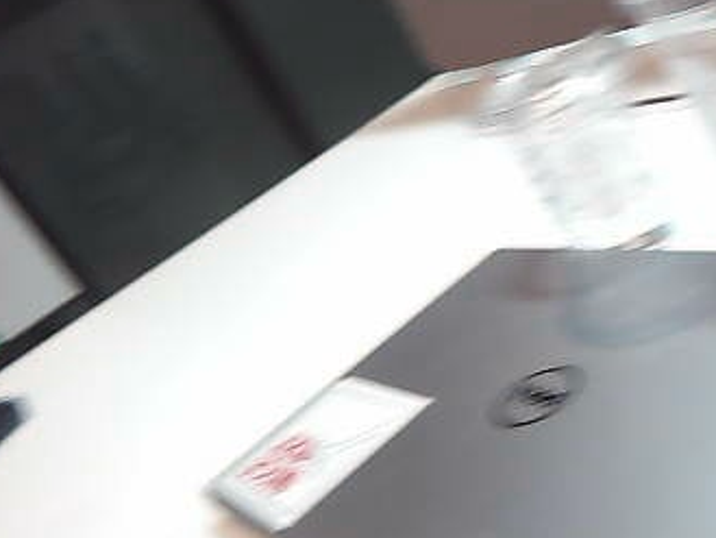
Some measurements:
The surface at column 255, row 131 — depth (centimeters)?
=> 333.8 centimeters
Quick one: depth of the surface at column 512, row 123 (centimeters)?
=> 49.0 centimeters
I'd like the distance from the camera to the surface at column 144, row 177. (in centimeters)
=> 317.5 centimeters
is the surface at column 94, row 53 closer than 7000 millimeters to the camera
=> yep
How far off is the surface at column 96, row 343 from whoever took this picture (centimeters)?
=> 99.2 centimeters
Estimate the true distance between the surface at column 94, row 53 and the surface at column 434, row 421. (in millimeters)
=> 2832 millimeters
